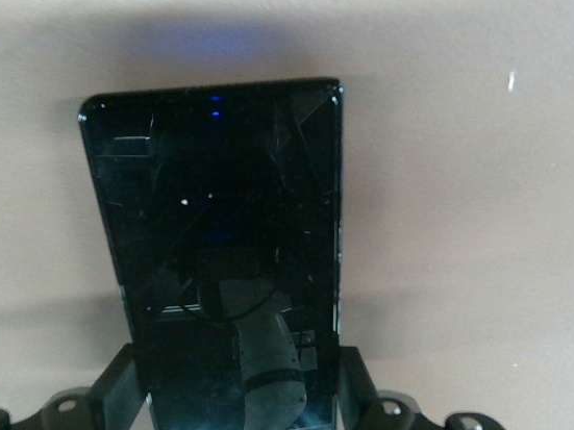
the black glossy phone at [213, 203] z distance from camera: 11cm.
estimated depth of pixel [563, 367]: 18cm.
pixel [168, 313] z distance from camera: 13cm.
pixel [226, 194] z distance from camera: 11cm.
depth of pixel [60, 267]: 14cm.
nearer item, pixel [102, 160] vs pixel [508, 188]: Pixel [102, 160].
